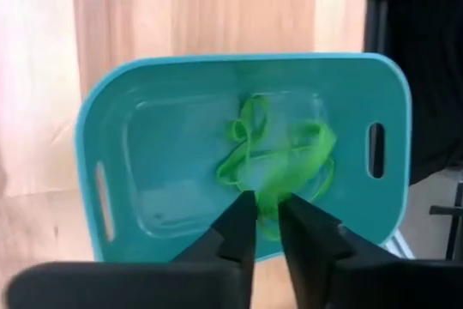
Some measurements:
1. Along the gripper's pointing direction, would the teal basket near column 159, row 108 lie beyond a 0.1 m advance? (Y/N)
N.
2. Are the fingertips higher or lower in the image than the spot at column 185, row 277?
In the image, the fingertips appear higher than the spot at column 185, row 277.
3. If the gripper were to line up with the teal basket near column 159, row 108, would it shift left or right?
Horizontally, the teal basket near column 159, row 108 is offset from the gripper to the left.
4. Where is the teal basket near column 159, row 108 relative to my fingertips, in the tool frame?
Measured from the fingertips in the gripper's own frame, the teal basket near column 159, row 108 lies 0.054 m to the left, 0.028 m up and 0.057 m forward.
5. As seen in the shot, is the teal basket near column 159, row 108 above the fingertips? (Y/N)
Y.
